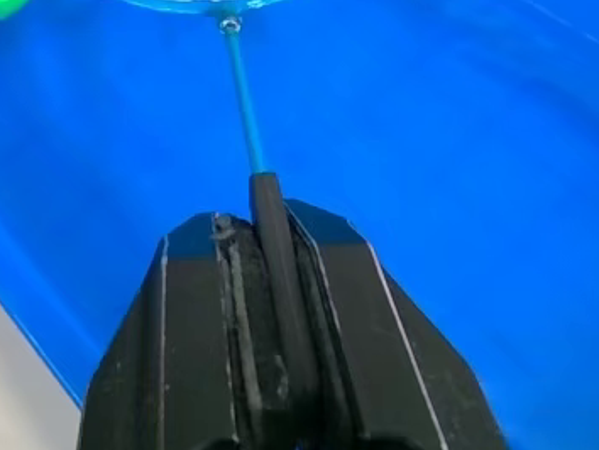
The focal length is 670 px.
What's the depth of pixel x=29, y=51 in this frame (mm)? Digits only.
217
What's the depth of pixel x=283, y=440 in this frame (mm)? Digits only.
63
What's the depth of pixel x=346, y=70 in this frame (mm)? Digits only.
221
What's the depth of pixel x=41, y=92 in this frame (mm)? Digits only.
211
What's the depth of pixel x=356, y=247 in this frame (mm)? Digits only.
75
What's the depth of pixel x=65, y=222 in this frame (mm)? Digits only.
197
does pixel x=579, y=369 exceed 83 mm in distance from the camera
yes
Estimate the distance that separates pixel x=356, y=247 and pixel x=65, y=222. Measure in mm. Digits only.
145
